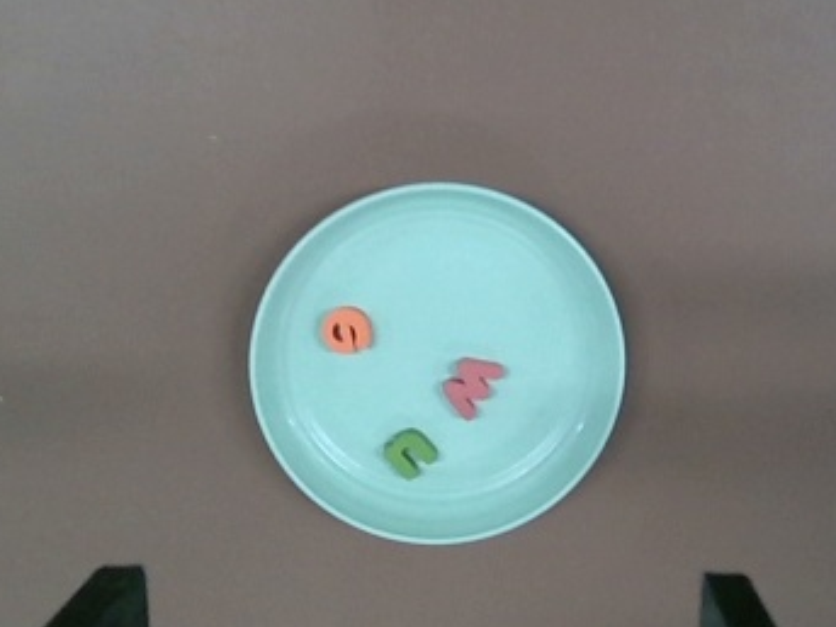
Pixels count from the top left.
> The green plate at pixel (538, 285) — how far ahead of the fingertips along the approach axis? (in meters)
Approximately 0.35 m.
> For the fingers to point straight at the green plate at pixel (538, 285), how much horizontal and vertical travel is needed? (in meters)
Right: 0.04 m and up: 0.00 m.
